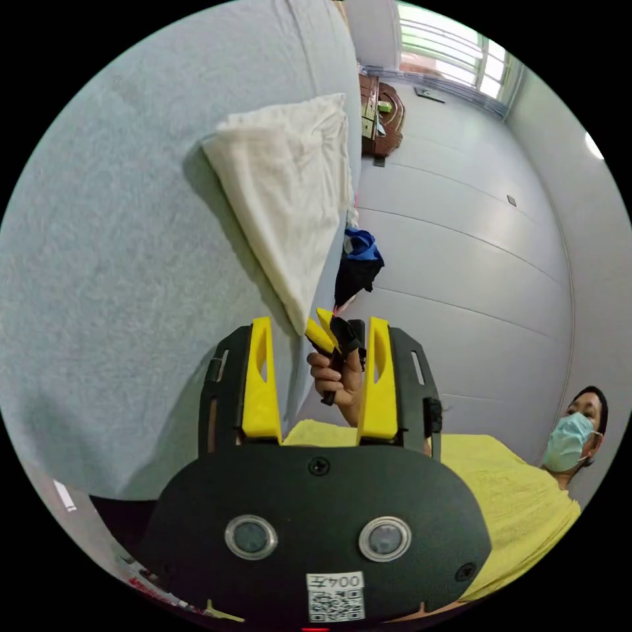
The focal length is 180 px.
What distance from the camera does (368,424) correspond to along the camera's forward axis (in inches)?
2.48

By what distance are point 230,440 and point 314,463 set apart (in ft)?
0.11

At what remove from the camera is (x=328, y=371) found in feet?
1.06

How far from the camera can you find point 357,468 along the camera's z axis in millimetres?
44

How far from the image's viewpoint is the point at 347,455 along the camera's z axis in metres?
0.05

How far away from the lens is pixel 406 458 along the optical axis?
4.5cm

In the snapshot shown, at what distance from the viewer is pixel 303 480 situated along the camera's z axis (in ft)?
0.14

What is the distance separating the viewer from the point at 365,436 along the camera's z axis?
0.202ft

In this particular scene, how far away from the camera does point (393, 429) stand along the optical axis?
2.40 inches

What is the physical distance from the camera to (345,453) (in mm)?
48

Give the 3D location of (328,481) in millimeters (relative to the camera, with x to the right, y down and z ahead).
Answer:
(2, 46, 41)

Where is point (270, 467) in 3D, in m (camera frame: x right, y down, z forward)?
(-0.015, 0.044, 0.044)

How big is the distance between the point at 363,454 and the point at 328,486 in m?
0.01

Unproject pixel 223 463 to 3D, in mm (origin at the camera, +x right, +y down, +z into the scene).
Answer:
(-31, 45, 43)
